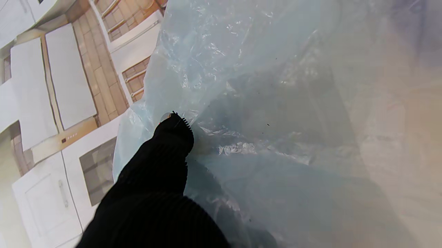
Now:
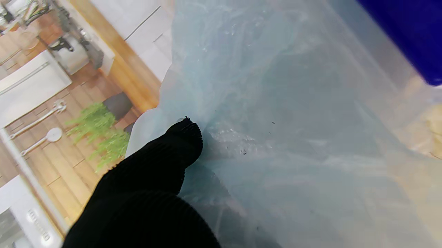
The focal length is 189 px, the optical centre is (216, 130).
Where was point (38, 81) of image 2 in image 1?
[149, 36]
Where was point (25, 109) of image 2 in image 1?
[138, 59]
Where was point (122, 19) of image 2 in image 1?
out of view
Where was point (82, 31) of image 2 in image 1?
out of view
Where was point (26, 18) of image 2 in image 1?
out of view
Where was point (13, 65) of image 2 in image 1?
[134, 22]
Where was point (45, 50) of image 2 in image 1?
[158, 10]
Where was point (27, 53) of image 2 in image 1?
[145, 12]
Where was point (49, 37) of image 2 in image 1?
out of view
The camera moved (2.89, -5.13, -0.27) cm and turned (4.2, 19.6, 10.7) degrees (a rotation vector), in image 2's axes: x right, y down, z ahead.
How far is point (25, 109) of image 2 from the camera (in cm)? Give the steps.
Same point in image 1: (138, 59)
Lens distortion: small
Without the rotation = (138, 59) rotated by (-4.2, -19.6, -10.7) degrees = (35, 85)
Shift in y = 85 - 109 = -24 px
Pixels from centre = 85 - 130 = -45 px
Depth = (focal length · move down - pixels from centre · move ahead) / shift = (189 · (-5.13) - (-45) · (-0.27)) / (-24) = (-969.57 - 12.15) / (-24) = -981.72 / (-24) = 40.9 cm
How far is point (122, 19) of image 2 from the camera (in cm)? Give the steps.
Same point in image 1: out of view, so can't triangulate
Depth by eye ≈ 44.5 cm
